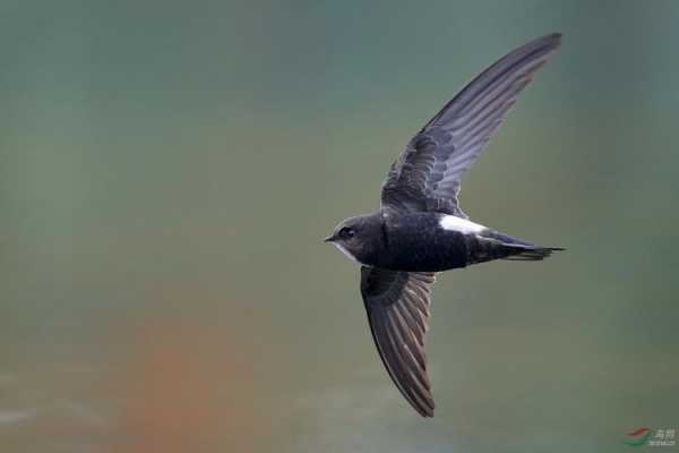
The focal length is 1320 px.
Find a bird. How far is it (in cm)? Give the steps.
Pixel: (433, 220)
Endpoints: (383, 359), (532, 40)
Apparent size = sqrt((532 - 383)**2 + (359 - 40)**2) = 352 px
Actual size ~ 22.5 cm
Depth = focal length * actual size / apparent size = 1320 * 22.5 / 352 = 84.4 cm
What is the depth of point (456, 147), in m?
0.850
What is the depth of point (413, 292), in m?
0.899
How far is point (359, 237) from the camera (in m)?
0.791
